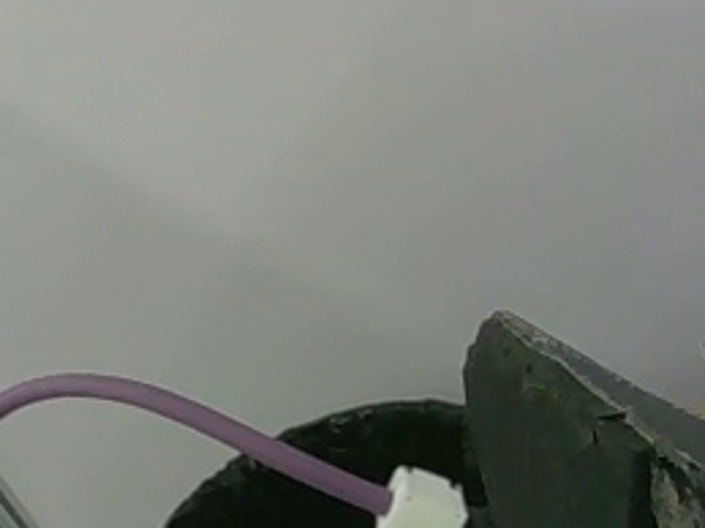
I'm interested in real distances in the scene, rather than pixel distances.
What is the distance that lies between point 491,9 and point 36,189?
39.7cm

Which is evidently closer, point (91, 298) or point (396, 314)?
point (396, 314)

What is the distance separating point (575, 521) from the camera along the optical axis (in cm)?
11.6

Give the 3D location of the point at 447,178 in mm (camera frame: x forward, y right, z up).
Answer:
(708, 60, 56)

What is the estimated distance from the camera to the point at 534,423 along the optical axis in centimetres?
12.9

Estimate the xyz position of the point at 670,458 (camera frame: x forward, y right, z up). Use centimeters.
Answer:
(9.9, 2.7, -1.7)

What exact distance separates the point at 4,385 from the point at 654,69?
638 millimetres

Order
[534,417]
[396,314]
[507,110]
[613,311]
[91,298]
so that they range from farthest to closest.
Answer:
[91,298]
[396,314]
[613,311]
[507,110]
[534,417]

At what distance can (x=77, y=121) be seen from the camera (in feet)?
2.544

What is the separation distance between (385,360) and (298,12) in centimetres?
27.9

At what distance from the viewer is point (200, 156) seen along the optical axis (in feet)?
2.493

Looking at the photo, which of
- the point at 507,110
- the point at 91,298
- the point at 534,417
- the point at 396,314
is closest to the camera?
the point at 534,417

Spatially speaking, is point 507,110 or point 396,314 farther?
point 396,314

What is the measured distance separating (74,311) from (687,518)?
2.777 ft

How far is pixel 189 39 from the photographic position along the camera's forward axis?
70.5 centimetres

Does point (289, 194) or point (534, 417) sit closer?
point (534, 417)

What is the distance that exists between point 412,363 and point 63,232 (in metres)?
0.296

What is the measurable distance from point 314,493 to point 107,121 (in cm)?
30.4

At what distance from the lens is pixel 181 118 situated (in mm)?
746

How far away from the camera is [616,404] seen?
113 millimetres

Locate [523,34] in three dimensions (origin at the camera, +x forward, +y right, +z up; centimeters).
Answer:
(63.5, 9.8, 13.5)

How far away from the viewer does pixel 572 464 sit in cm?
11.6

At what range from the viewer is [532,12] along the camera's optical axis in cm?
62.6
